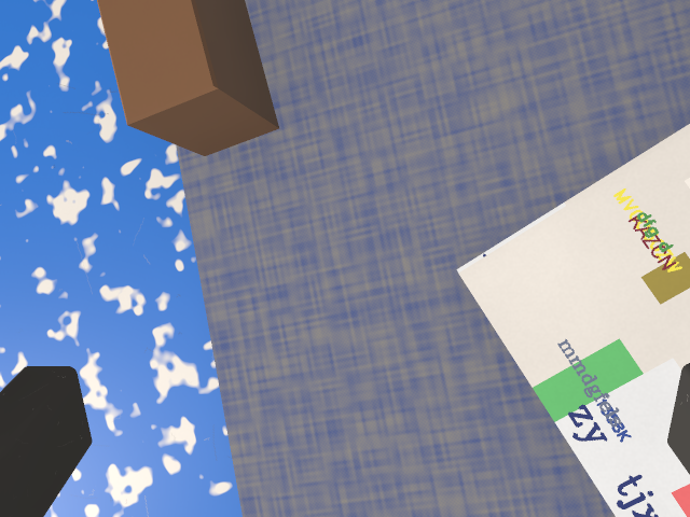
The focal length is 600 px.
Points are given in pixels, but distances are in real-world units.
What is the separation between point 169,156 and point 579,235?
118 mm

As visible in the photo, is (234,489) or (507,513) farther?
(234,489)

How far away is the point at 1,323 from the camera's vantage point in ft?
0.64

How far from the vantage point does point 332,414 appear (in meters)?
0.16

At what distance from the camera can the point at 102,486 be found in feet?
0.60

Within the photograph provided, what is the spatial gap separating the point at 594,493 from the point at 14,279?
18.2 centimetres

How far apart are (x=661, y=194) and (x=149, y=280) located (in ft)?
0.46

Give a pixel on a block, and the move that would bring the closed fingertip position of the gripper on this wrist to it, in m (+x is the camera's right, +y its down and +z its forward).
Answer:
[189, 71], offset (-0.039, -0.065, 0.037)

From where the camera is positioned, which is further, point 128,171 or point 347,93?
point 128,171

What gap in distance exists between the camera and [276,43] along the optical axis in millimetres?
171

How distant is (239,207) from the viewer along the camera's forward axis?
17.2cm

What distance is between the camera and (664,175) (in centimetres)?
13.4

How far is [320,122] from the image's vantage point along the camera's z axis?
16.7 cm

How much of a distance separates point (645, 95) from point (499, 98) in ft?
0.11

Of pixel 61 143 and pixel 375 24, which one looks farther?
pixel 61 143

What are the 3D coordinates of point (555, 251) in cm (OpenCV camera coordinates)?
(4.9, -0.2, 14.0)

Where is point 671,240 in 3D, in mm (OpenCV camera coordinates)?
(72, -4, 133)

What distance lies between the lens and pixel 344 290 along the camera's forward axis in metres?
0.16
